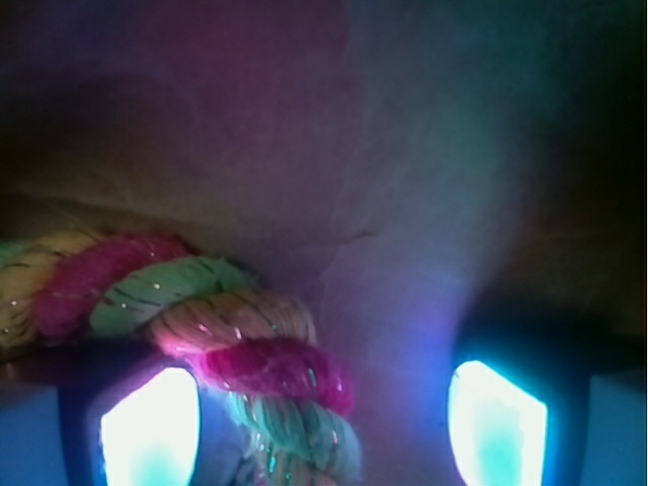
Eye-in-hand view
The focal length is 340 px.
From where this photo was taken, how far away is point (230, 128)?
It's 8.2 cm away.
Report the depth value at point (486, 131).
8.2 cm.
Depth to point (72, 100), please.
Close to 7.8 cm.
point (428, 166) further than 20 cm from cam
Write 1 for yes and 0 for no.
0
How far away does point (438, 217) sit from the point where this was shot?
Somewhere near 8.8 cm.
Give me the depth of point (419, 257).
9.0 cm, roughly.
